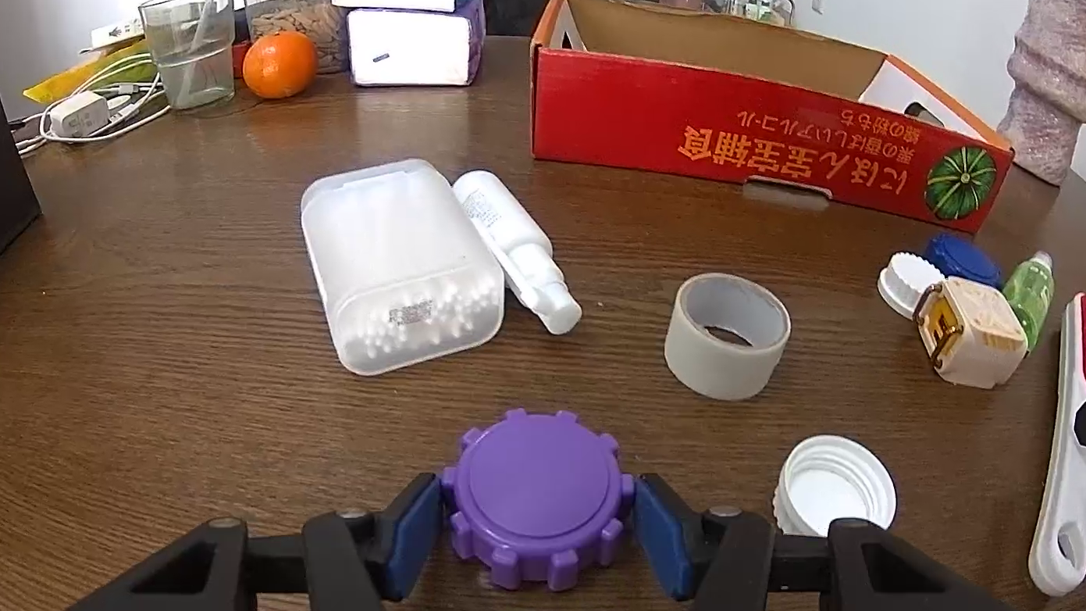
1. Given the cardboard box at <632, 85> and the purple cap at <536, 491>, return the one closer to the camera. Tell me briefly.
Closer: the purple cap
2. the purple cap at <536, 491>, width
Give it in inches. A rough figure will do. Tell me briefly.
Looks like 2in.
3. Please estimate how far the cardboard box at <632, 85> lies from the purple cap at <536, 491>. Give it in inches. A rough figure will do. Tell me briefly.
Close to 9in.
